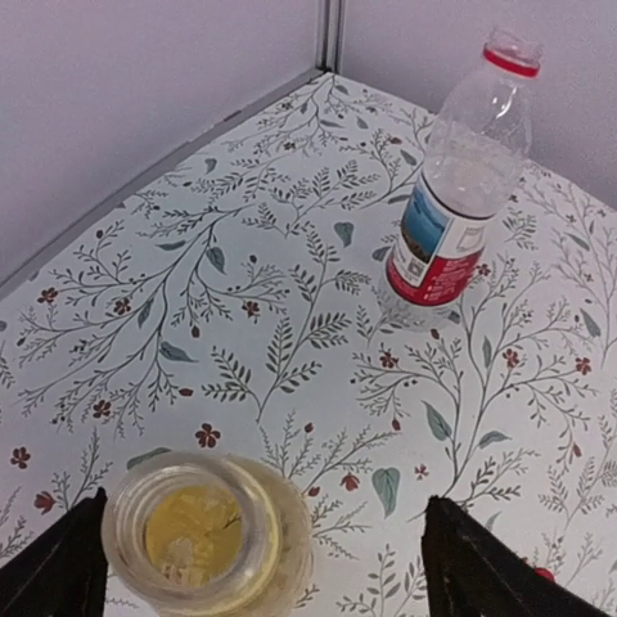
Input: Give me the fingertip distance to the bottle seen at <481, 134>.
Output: The fingertips are 21.2 cm from the bottle seen at <481, 134>.
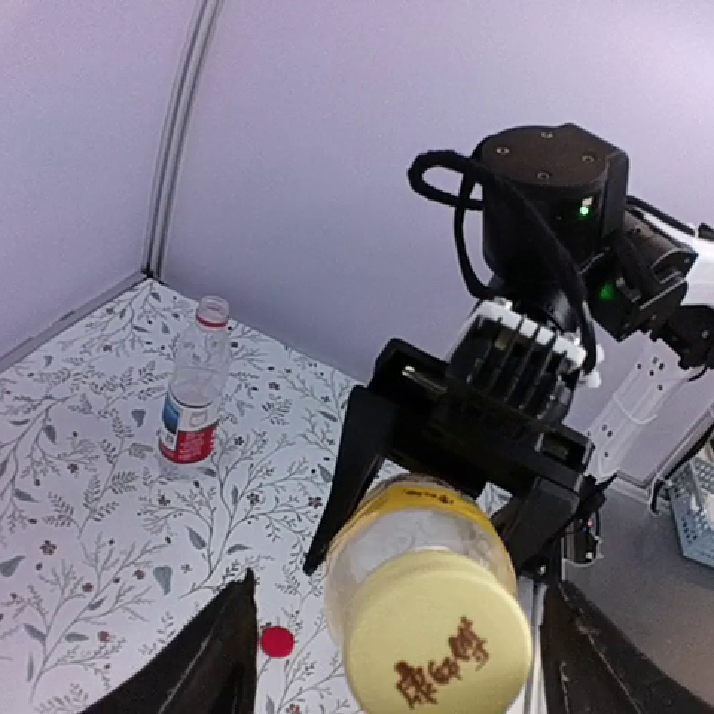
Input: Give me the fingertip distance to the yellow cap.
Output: The fingertips are 3.0 cm from the yellow cap.
